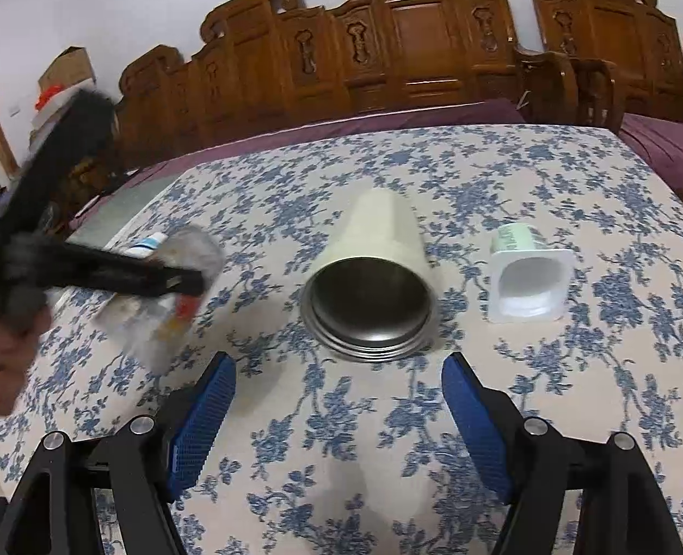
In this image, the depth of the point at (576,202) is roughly 321 mm.
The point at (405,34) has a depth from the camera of 990 mm.
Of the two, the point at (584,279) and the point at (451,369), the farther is the point at (584,279).
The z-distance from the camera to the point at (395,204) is 264 mm.
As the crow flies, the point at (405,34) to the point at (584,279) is 1176 mm.
